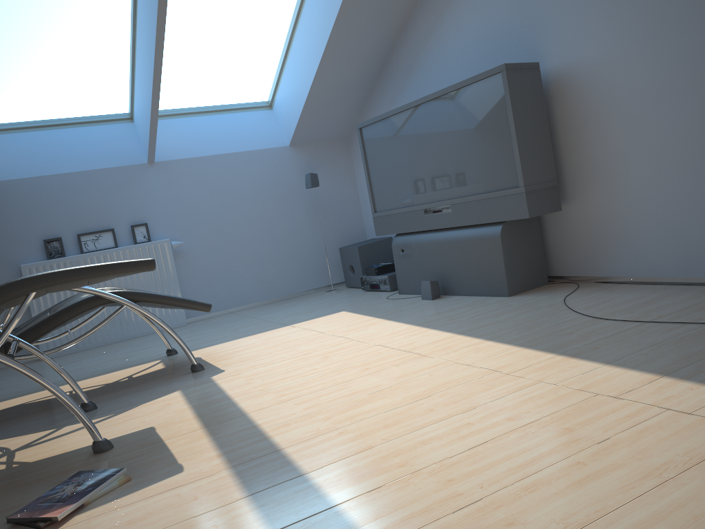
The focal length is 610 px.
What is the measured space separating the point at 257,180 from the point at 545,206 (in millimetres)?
3048

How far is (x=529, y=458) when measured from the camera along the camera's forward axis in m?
1.62

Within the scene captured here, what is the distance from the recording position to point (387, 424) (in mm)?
2064

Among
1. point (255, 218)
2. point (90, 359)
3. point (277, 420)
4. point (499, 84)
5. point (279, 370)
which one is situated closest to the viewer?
point (277, 420)

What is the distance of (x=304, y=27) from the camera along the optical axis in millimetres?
5308

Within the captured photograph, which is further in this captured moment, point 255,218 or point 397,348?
point 255,218

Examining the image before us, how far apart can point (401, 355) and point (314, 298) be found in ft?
9.35

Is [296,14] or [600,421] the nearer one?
[600,421]

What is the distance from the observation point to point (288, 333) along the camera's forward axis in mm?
4174

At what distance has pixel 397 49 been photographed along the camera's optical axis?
5340 millimetres

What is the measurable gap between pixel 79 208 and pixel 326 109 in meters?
2.39

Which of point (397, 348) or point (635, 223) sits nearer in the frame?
point (397, 348)

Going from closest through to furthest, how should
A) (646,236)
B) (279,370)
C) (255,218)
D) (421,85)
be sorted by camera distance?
(279,370)
(646,236)
(421,85)
(255,218)

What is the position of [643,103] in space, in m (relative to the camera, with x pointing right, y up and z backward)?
(1.62, 0.89, -3.39)

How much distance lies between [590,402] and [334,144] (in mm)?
4827

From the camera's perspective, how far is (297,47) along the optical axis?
18.1ft

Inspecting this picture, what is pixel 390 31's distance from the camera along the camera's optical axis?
5.19 m

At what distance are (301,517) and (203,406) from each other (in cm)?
132

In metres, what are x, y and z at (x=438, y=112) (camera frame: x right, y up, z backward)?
(0.61, 1.06, -4.28)

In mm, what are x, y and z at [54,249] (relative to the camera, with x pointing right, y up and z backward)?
(-2499, 124, -5112)

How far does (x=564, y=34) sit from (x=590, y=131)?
0.62m

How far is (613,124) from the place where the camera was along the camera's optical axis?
11.8 feet

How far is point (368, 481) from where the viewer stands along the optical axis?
1.66 meters
